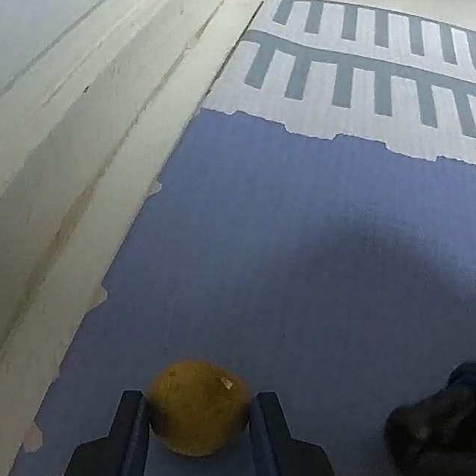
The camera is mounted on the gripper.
Operator: Suppose the small yellow-orange fruit at pixel (197,407) is to be moved into the dark fruit at pixel (431,425)'s column of the photo. Is the needed shift toward the right?
Robot: yes
Operator: To pass between the small yellow-orange fruit at pixel (197,407) and the dark fruit at pixel (431,425) without going around either, which side of the dark fruit at pixel (431,425) should the fingers skim past, left or right?
Robot: left
